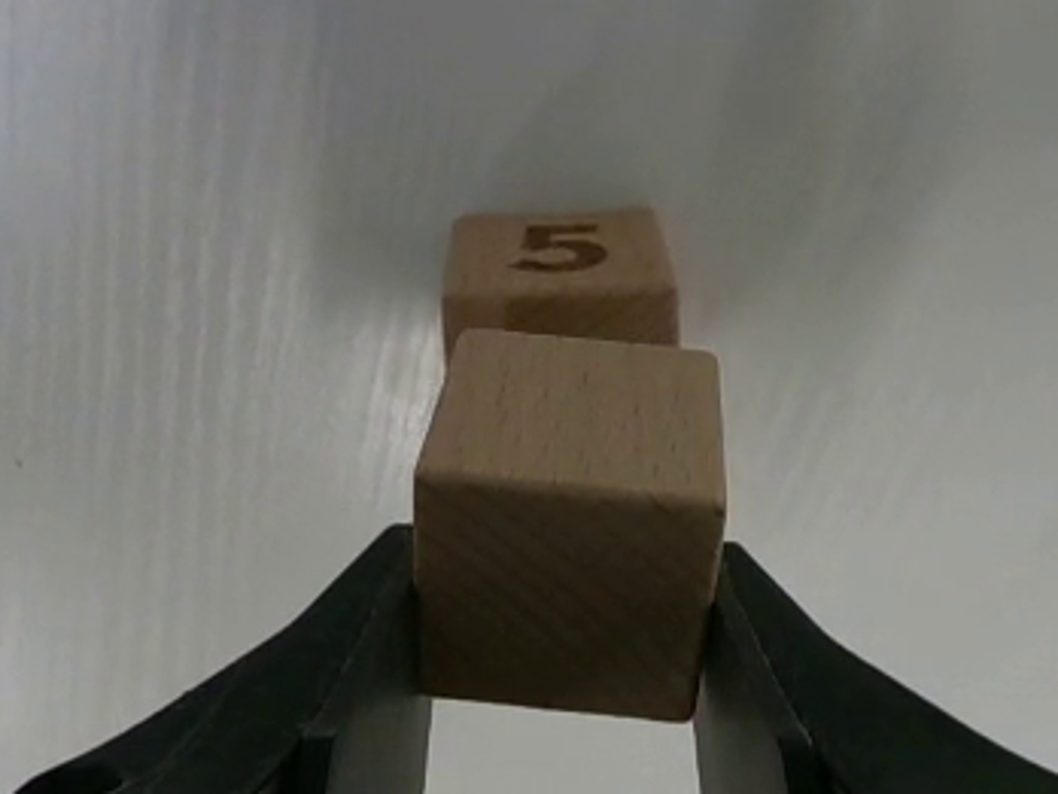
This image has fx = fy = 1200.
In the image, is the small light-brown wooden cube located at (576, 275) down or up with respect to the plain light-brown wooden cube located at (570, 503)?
up
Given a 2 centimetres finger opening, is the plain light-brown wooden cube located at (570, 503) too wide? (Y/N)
Y.
